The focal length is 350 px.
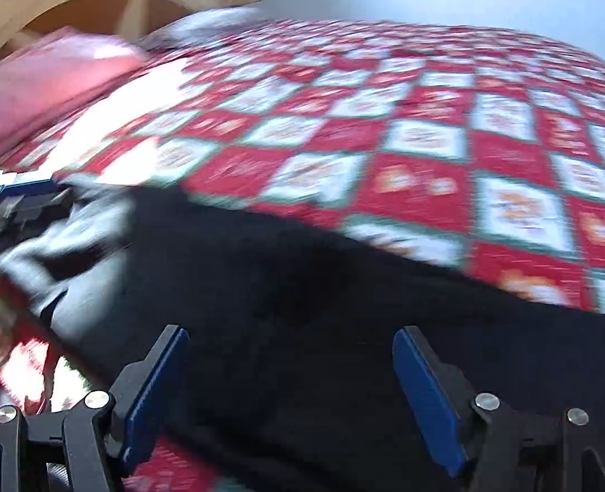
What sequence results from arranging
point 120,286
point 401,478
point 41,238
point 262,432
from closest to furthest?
1. point 401,478
2. point 262,432
3. point 120,286
4. point 41,238

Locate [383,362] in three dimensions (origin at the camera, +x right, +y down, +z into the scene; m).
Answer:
(0.041, 0.059, 0.165)

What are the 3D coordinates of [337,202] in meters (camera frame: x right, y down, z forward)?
(0.028, -0.035, 0.276)

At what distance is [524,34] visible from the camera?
100.5 centimetres

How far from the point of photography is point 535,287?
7.41 inches

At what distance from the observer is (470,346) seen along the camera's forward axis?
15.9cm

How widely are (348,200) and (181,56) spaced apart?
3.170 feet

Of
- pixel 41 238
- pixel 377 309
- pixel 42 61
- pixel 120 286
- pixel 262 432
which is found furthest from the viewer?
pixel 42 61

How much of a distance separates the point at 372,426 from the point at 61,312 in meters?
0.24

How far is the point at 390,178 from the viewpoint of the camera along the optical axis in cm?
29.2

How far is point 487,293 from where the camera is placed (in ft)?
0.58

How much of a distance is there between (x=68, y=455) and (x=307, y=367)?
135 millimetres

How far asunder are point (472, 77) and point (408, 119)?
24.2 cm

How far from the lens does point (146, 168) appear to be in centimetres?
35.9

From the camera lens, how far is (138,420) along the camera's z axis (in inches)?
2.66

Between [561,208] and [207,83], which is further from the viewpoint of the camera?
[207,83]

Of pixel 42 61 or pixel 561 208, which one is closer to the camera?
pixel 561 208

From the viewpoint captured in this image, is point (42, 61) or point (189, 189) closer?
point (189, 189)

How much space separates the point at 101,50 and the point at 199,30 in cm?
52.0

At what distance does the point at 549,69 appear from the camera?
0.59m

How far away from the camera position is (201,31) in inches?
44.98

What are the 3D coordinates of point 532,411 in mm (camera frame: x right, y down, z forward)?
(111, 79, 124)

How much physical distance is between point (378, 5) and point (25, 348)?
97.10 inches
